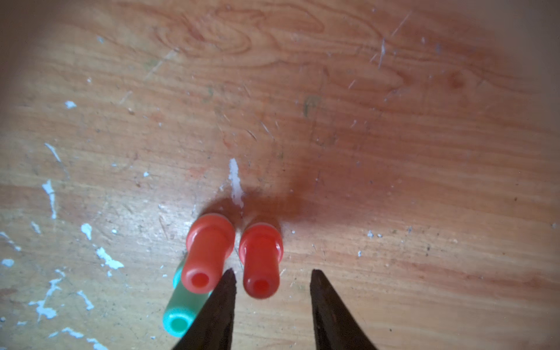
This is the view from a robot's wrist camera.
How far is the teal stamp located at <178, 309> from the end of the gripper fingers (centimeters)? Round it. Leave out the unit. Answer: 5
